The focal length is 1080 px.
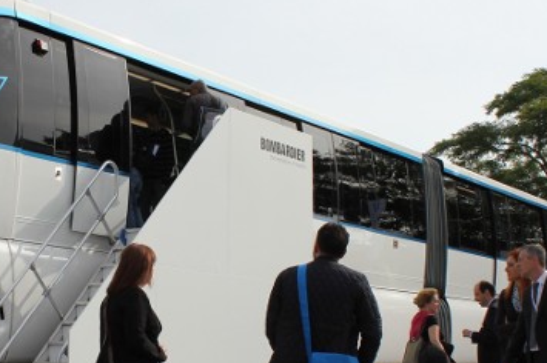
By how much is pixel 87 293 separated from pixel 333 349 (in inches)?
149

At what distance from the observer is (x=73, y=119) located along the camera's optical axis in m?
10.2

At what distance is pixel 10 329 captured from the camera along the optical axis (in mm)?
9265

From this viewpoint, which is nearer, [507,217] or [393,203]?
[393,203]

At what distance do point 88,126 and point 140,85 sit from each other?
1158 millimetres

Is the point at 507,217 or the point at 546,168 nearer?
the point at 507,217

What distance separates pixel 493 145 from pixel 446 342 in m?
32.5

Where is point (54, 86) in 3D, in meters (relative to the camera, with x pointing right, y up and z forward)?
(-2.06, 0.90, 10.03)

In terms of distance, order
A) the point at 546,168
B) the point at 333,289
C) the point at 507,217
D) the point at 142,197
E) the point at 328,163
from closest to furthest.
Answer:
the point at 333,289, the point at 142,197, the point at 328,163, the point at 507,217, the point at 546,168

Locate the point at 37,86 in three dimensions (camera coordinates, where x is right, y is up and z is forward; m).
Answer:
(-2.17, 0.88, 9.81)

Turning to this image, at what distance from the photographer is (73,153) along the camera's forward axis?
10178 millimetres

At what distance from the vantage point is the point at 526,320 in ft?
28.5

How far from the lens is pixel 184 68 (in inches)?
484

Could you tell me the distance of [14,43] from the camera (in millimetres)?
9626

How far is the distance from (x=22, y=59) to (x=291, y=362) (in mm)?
4582

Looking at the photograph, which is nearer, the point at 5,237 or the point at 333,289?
the point at 333,289

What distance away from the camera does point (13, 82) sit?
9.53 m

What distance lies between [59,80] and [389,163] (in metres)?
8.40

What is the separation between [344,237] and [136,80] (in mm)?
5183

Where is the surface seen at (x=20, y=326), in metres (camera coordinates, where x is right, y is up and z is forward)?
(-2.17, -1.26, 9.11)

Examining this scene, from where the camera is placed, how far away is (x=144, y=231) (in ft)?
30.2

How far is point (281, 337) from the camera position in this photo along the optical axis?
6.55m

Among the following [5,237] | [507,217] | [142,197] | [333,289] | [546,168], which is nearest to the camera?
[333,289]
